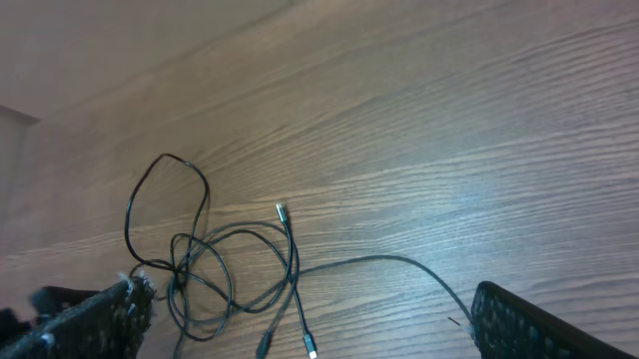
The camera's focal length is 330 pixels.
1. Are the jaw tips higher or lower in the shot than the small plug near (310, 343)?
Higher.
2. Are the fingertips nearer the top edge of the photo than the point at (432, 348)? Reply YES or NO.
YES.
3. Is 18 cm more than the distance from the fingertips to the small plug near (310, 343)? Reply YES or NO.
NO.
